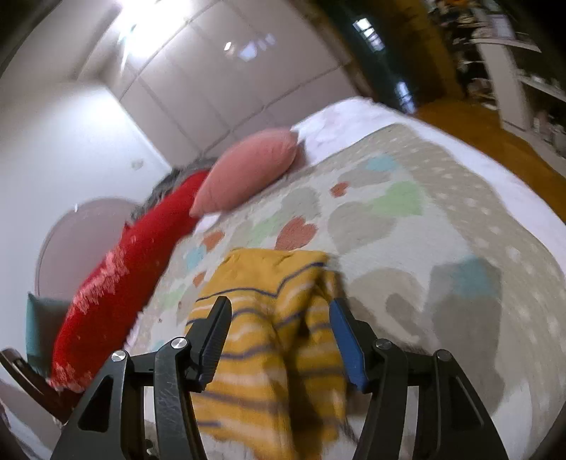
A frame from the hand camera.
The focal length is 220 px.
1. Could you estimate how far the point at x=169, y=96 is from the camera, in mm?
1706 millimetres
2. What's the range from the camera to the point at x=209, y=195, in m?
0.680 metres
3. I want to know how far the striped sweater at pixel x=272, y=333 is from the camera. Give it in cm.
19.8 centimetres
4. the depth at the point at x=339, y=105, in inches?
39.8 inches
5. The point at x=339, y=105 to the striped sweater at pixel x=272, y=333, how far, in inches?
48.5 inches
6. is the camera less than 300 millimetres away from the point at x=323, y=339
Yes
